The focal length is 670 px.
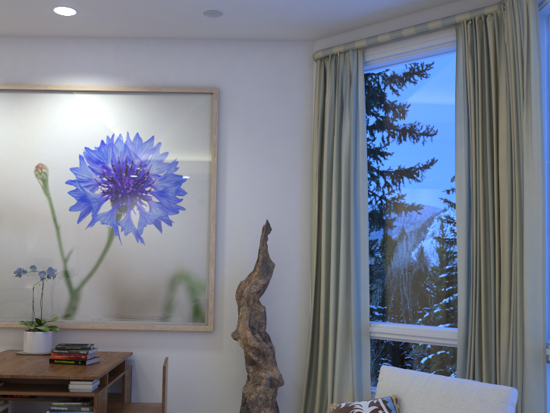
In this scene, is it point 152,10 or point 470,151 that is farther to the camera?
point 152,10

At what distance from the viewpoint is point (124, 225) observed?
4.00 m

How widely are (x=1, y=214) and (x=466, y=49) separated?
9.13 feet

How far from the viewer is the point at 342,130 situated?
3844 mm

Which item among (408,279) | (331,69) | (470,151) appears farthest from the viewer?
(331,69)

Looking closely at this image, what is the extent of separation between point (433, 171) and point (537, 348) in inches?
44.4

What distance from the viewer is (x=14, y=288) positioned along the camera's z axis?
394 cm

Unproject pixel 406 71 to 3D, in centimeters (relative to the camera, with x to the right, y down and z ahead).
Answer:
(73, -75, 379)

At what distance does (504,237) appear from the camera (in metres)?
3.14

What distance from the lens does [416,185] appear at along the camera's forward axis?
3.69 meters

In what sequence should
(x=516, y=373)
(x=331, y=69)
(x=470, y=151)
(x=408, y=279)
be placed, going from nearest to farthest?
1. (x=516, y=373)
2. (x=470, y=151)
3. (x=408, y=279)
4. (x=331, y=69)

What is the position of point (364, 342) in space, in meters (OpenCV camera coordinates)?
(0.49, 0.75, 3.70)

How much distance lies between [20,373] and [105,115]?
65.7 inches

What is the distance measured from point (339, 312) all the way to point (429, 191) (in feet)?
2.69

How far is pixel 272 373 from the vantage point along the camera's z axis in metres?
3.69

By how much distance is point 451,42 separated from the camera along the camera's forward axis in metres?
3.55

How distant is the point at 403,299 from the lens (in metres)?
3.68

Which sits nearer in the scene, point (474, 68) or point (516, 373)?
point (516, 373)

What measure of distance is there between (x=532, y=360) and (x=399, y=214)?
45.0 inches

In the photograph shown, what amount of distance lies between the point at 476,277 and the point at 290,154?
4.45ft

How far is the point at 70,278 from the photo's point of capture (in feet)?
13.0

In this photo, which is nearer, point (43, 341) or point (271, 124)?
point (43, 341)

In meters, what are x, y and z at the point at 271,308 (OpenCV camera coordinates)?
(-0.02, 0.61, 3.99)
